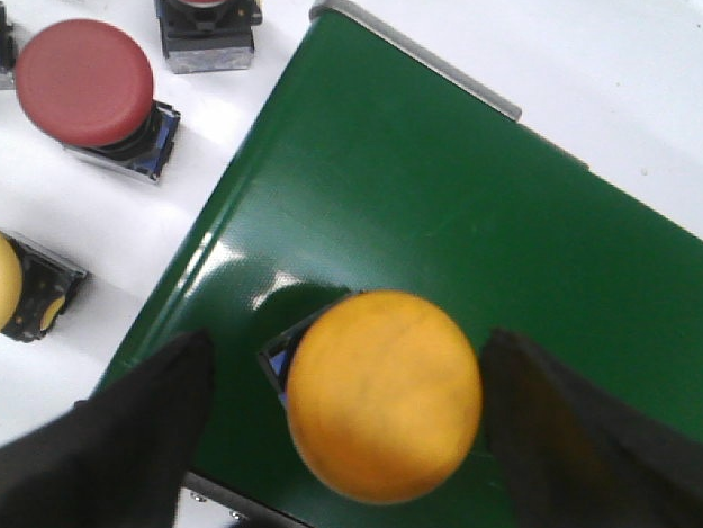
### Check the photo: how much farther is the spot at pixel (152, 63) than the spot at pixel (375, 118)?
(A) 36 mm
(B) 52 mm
B

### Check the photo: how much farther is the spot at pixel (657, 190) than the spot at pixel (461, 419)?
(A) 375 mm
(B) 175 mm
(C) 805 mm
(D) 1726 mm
B

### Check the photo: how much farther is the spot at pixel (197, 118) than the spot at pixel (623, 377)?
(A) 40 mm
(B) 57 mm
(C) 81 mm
A

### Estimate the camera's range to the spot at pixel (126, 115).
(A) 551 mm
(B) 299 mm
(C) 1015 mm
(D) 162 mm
D

